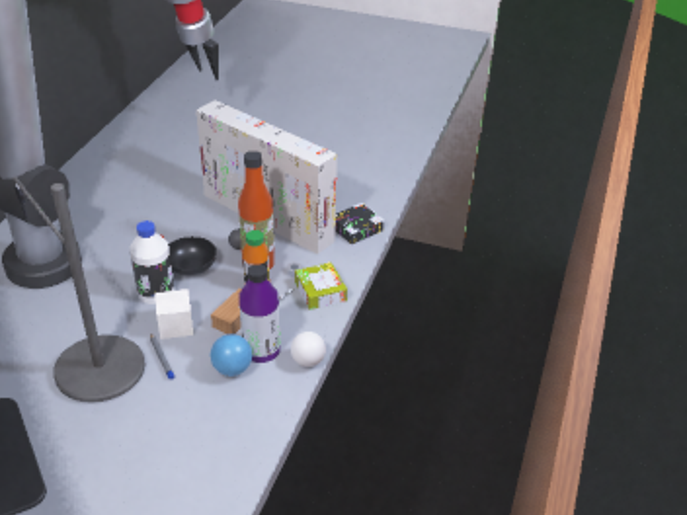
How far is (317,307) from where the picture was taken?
149.0 centimetres

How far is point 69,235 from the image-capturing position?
118.4 centimetres

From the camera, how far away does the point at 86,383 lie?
1.32 meters

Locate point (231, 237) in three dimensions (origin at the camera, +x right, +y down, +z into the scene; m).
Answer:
(-0.209, -0.038, 1.594)

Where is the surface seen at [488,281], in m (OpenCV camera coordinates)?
(0.463, 0.079, 2.743)

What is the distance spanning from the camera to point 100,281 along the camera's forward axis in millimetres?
1534

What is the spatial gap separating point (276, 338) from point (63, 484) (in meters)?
0.39

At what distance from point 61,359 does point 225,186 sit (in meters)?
0.50

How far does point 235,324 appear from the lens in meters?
1.43

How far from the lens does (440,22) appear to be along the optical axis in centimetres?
242.3

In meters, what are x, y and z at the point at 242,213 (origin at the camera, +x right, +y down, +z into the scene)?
(-0.175, -0.076, 1.491)

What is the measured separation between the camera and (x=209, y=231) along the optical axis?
166.0cm

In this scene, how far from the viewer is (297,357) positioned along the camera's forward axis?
53.25 inches

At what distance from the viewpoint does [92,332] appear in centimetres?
130.1
